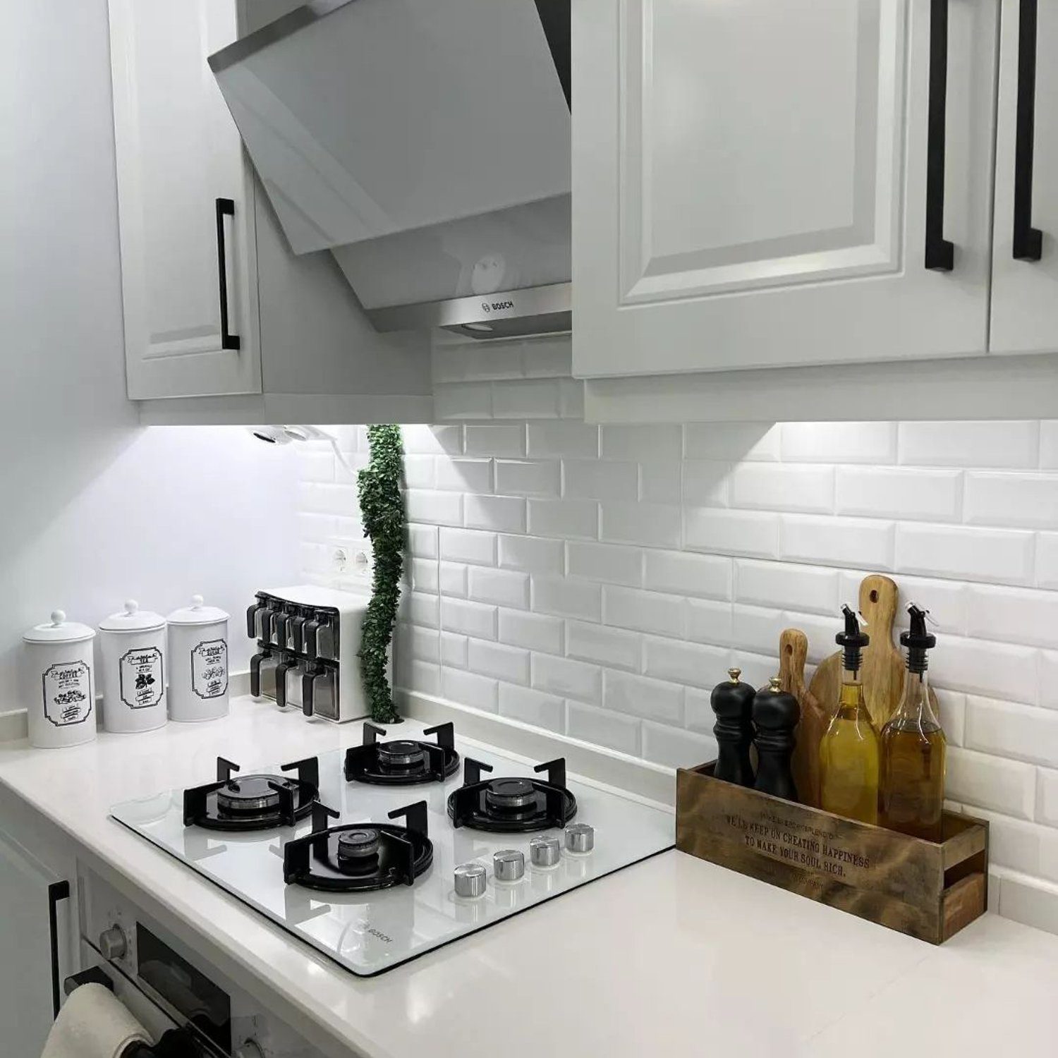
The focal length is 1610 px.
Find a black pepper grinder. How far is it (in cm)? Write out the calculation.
Pixel: (776, 740)
Edges: (774, 676), (776, 795)
Apparent span = sqrt((776 - 774)**2 + (795 - 676)**2) = 119 px
Real span ~ 15.0 cm
Distance from the camera = focal length * real span / apparent span = 1610 * 15.0 / 119 = 202.9 cm
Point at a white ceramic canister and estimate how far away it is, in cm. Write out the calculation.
Pixel: (59, 683)
Edges: (56, 609), (61, 745)
Apparent span = sqrt((61 - 56)**2 + (745 - 609)**2) = 136 px
Real span ~ 21.4 cm
Distance from the camera = focal length * real span / apparent span = 1610 * 21.4 / 136 = 253.3 cm
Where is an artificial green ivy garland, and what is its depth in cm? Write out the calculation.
Pixel: (386, 563)
Edges: (380, 721), (384, 425)
Apparent span = sqrt((384 - 380)**2 + (721 - 425)**2) = 296 px
Real span ~ 48.9 cm
Distance from the camera = focal length * real span / apparent span = 1610 * 48.9 / 296 = 266.0 cm
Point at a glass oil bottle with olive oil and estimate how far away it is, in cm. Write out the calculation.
Pixel: (914, 747)
Edges: (912, 834), (916, 607)
Apparent span = sqrt((916 - 912)**2 + (834 - 607)**2) = 227 px
Real span ~ 27.2 cm
Distance from the camera = focal length * real span / apparent span = 1610 * 27.2 / 227 = 192.9 cm
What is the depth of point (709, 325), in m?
1.739
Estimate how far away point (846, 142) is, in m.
1.631
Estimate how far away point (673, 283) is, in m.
1.769
